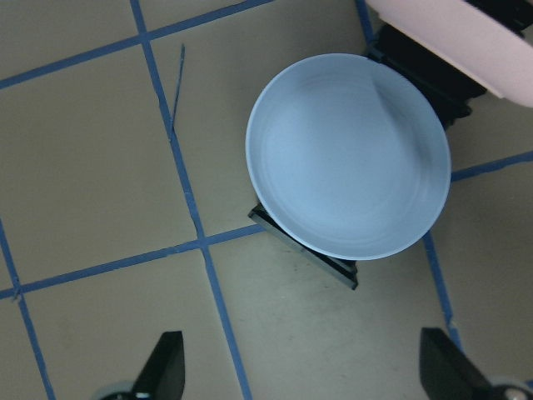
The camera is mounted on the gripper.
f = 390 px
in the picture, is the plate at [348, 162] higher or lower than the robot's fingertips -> Higher
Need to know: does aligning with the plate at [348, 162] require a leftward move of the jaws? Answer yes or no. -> No
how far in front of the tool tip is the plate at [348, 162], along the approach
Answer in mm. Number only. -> 255
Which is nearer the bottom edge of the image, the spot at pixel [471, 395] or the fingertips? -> The spot at pixel [471, 395]
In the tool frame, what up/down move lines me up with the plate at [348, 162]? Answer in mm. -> 70 up
